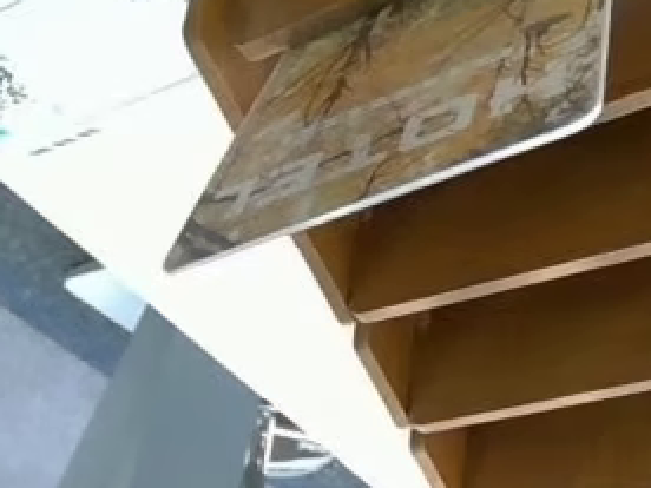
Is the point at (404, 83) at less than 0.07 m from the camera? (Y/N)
N
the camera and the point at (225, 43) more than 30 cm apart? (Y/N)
N
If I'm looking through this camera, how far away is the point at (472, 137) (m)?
0.101 m
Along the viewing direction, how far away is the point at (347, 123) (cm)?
12.2 cm
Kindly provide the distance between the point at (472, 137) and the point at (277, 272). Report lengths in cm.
22.8 cm
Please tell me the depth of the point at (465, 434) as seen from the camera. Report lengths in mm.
212 mm
